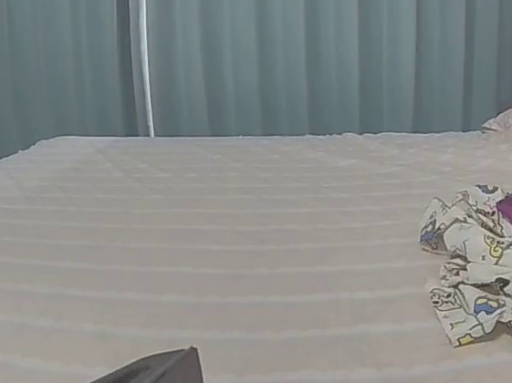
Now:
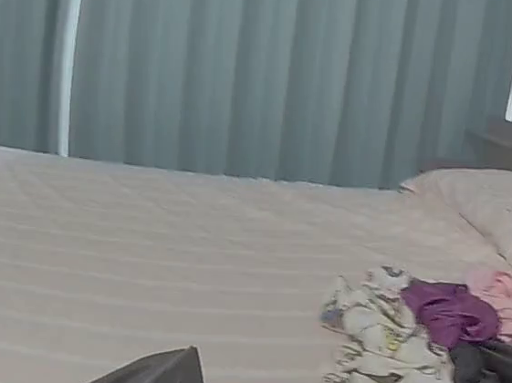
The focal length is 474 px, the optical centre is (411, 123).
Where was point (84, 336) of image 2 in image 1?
[191, 279]
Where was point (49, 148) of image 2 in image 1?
[138, 132]
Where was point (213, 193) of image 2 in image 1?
[300, 150]
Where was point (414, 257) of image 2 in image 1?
[507, 182]
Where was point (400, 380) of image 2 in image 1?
[507, 285]
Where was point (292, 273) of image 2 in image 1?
[387, 207]
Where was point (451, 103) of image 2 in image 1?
out of view
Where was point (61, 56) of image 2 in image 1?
[136, 46]
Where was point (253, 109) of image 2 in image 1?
[328, 71]
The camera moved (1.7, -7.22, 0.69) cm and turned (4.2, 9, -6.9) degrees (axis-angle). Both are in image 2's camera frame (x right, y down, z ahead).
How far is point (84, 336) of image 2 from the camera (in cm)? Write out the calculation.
In image 1: (191, 279)
Lens distortion: too large to triangulate
Depth: about 53.7 cm
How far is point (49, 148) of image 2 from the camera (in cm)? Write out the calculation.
In image 1: (138, 132)
Lens distortion: too large to triangulate
Depth: about 152.5 cm
